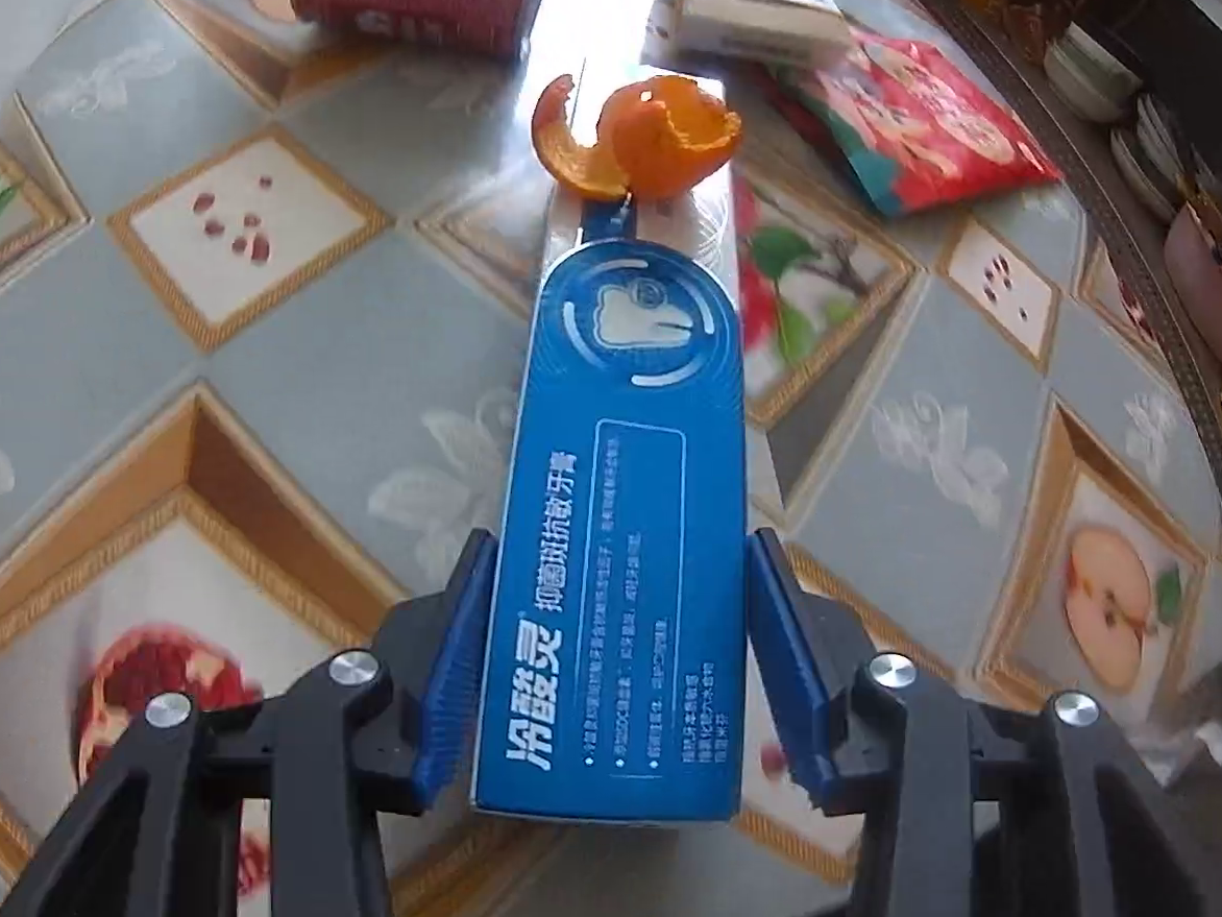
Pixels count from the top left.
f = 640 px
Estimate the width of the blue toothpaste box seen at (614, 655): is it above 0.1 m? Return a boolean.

false

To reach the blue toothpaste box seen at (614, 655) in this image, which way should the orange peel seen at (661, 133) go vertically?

down

